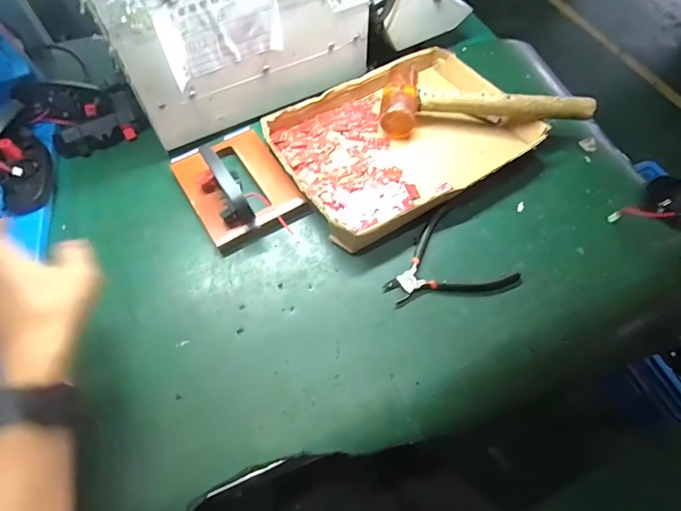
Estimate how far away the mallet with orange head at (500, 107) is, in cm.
56.6
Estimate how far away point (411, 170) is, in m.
0.53
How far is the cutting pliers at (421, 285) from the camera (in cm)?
47.0
